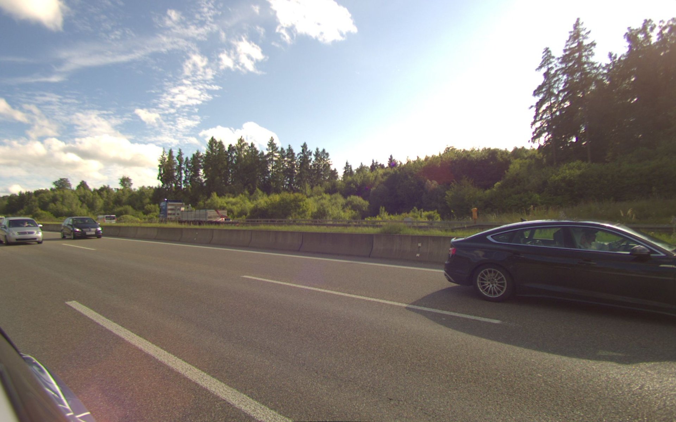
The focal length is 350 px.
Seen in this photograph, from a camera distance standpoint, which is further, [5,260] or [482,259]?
[5,260]

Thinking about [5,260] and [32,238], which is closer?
[5,260]

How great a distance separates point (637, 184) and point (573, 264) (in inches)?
1433

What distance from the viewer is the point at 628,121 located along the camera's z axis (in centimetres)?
5894

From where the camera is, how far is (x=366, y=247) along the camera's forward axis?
12.4 meters

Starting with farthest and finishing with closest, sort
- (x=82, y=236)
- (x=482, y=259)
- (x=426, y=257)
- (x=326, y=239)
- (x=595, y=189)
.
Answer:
(x=595, y=189), (x=82, y=236), (x=326, y=239), (x=426, y=257), (x=482, y=259)

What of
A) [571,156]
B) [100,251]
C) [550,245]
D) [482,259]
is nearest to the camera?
[550,245]

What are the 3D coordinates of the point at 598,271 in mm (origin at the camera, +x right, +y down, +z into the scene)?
(3732, 847, 4936)

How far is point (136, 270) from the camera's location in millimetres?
9872

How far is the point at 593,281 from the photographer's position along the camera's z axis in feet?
16.6

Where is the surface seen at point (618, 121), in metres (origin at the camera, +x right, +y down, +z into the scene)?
(52.60, -15.79, 64.72)

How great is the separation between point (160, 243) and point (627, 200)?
3938 centimetres

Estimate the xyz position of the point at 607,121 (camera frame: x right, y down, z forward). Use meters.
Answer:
(51.06, -15.94, 65.31)

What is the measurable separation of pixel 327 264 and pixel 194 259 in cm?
509

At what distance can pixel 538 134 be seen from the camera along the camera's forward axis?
250 feet

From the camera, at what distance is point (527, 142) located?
7765 cm

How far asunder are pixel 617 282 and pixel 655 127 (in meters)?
73.2

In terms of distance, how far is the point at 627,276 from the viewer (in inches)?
189

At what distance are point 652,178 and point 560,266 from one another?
118 ft

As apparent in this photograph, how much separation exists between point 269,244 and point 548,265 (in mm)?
12132

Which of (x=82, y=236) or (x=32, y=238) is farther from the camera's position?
(x=82, y=236)

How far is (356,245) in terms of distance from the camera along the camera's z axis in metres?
12.7

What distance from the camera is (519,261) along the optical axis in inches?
221
